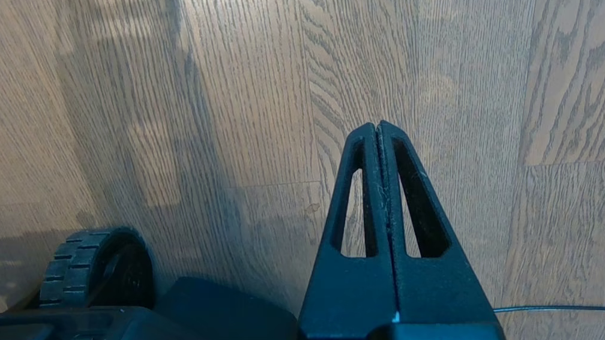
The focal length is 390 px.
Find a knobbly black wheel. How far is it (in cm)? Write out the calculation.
Location: (99, 267)
Endpoints: (47, 267), (151, 267)
Apparent span = 151 − 47 = 104 px
True span ≈ 12.8 cm
Depth = focal length × true span ÷ apparent span = 390 × 12.8 ÷ 104 = 48.0 cm
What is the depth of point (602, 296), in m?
0.57
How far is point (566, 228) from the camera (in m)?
0.52
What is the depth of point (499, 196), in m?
0.50
